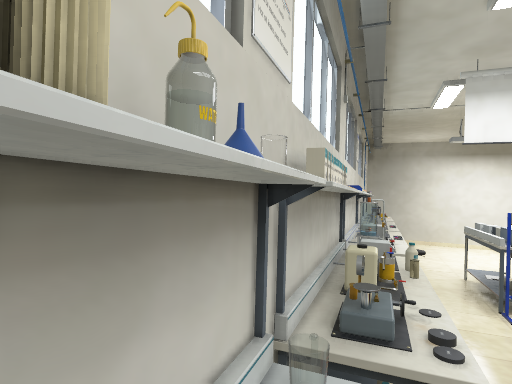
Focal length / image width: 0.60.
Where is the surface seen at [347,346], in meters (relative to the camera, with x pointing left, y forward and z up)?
(-0.351, 1.195, -0.592)

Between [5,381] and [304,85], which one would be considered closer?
[5,381]

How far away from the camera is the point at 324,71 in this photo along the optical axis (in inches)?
99.77

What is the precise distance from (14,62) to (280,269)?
1146 mm

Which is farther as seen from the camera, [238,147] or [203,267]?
[203,267]

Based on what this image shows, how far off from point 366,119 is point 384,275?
559.7 centimetres

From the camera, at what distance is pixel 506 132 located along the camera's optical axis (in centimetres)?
369.9

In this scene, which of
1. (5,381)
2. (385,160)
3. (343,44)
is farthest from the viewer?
(385,160)

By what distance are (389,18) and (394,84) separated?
2.215 m

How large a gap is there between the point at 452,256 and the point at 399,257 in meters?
5.985

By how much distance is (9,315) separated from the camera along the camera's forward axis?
348mm

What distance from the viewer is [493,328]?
347.0 cm

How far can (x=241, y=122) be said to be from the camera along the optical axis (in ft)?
2.012

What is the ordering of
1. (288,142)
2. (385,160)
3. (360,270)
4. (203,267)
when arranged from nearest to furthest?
(203,267) → (288,142) → (360,270) → (385,160)

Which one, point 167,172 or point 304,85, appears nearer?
point 167,172

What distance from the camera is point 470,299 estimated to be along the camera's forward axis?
4454 millimetres

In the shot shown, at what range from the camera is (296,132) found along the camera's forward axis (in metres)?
1.508

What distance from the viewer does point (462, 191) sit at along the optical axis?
9181 mm

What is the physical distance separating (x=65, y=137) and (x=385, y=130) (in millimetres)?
8727

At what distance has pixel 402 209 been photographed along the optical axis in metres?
9.763

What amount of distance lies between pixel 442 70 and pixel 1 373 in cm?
508.9

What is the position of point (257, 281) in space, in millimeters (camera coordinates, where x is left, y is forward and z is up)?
(-5, 1035, -297)

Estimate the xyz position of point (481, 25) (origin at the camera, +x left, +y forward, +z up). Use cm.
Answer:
(-222.9, 308.0, 164.5)
